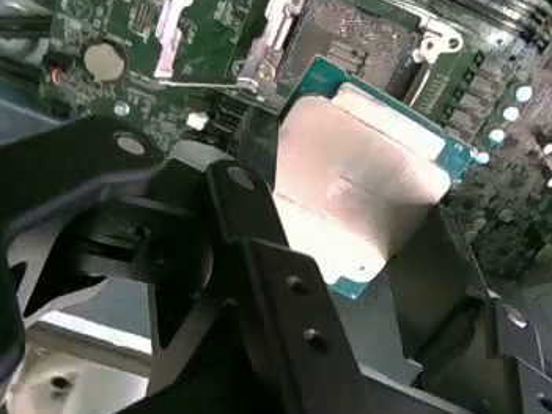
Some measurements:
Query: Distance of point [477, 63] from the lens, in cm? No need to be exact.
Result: ~32 cm
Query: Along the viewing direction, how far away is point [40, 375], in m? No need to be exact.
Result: ~0.44 m
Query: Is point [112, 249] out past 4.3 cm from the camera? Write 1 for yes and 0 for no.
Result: 1
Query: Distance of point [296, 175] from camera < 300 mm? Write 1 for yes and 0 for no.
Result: 1
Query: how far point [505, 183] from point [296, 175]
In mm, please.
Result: ~245 mm
